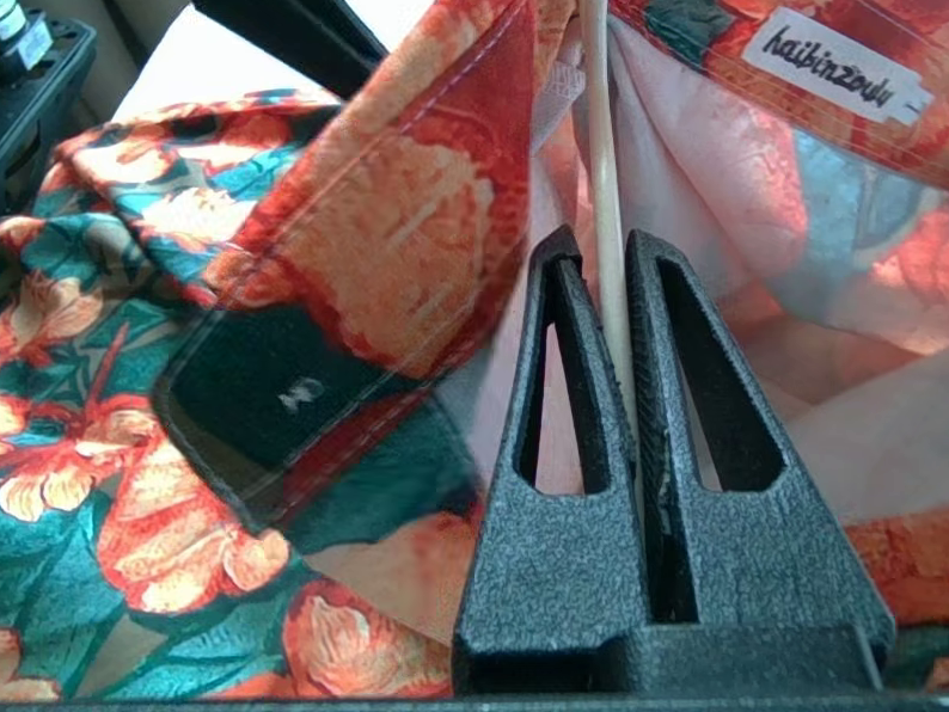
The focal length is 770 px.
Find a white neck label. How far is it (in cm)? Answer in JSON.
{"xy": [837, 67], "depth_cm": 16.5}
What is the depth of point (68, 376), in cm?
33.2
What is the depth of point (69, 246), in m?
0.36
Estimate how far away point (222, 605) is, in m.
0.24
